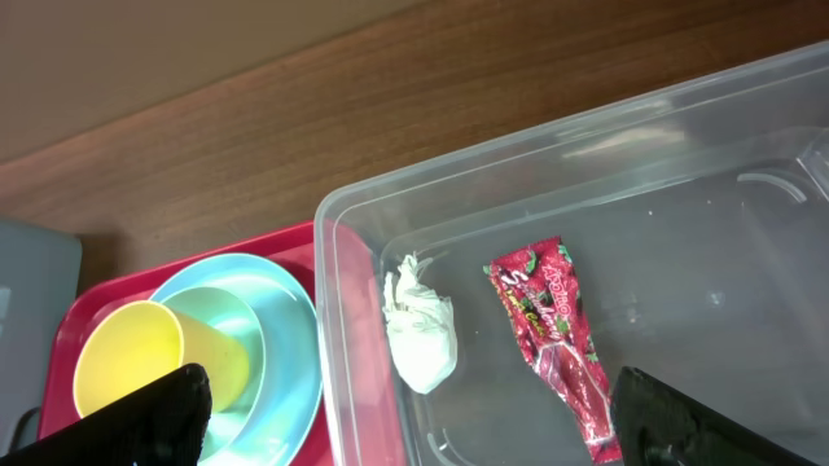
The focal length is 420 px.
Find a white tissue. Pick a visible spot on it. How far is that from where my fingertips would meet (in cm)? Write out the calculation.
Where the fingertips would meet: at (409, 386), depth: about 9.5 cm
White tissue: at (416, 310), depth: about 27.5 cm
Ahead = object depth - fingertip depth = 27.5 - 9.5 = 18.0 cm
Right of the fingertips: about 0.4 cm
Down from the fingertips: about 1.6 cm
Total distance = sqrt(ahead^2 + right^2 + down^2) = sqrt(18.0^2 + 0.4^2 + 1.6^2) = 18.1 cm
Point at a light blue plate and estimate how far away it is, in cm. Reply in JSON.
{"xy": [242, 273], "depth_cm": 34.1}
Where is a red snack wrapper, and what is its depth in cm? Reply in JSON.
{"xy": [531, 273], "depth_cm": 28.5}
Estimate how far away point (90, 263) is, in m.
0.411
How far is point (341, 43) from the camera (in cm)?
43.7
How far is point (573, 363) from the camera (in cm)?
25.5
